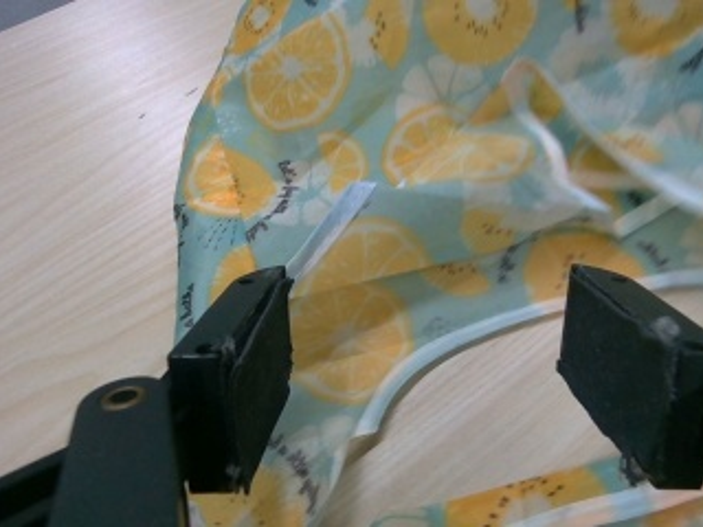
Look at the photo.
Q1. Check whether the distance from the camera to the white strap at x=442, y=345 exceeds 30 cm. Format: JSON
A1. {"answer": false}

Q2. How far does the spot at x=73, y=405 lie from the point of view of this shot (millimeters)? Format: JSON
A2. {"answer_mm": 196}

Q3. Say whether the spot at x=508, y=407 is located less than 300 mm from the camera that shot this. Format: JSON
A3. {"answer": true}

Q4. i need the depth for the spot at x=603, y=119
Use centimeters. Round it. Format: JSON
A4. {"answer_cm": 20}

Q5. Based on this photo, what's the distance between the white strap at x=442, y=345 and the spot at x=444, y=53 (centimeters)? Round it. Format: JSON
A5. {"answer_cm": 12}

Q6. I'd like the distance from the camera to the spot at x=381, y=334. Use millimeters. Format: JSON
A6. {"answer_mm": 185}

